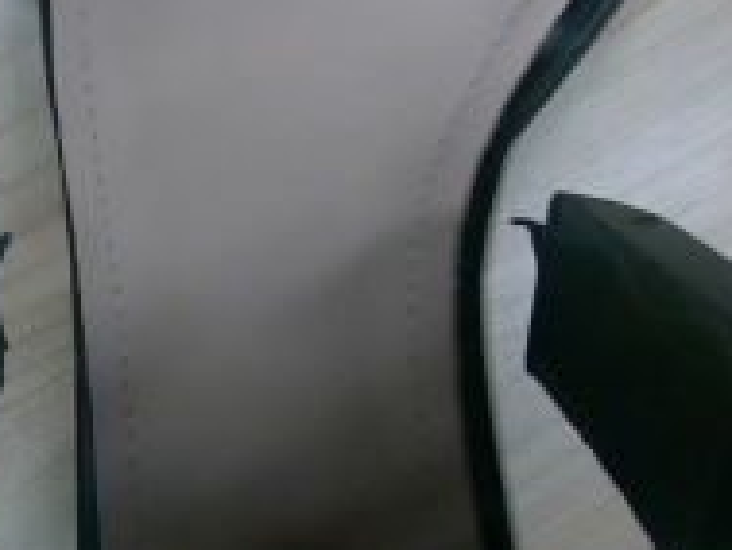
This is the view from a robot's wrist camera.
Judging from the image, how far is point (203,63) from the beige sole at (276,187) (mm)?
20
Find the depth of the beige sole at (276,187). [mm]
118
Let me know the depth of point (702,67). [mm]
142
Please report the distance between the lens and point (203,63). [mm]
116
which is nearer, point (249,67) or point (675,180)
point (249,67)
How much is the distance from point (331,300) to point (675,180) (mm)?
61
